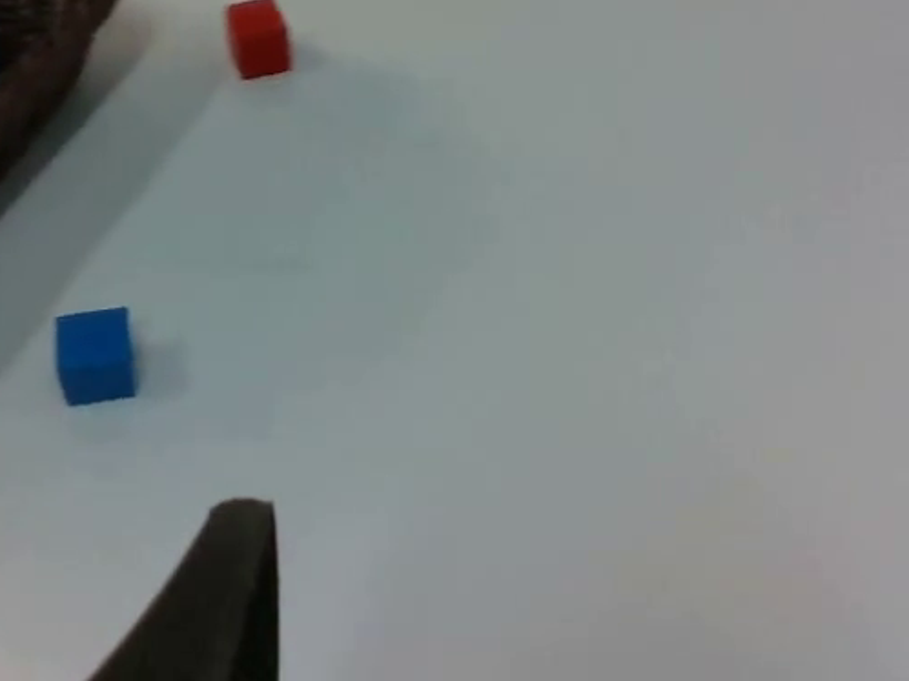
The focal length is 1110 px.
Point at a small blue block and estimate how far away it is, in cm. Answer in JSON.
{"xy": [93, 339], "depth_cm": 44.5}
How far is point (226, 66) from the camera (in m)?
0.604
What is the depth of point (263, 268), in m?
0.508
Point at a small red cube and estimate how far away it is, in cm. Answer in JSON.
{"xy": [259, 42], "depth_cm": 58.2}
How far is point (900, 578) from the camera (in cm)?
40.8
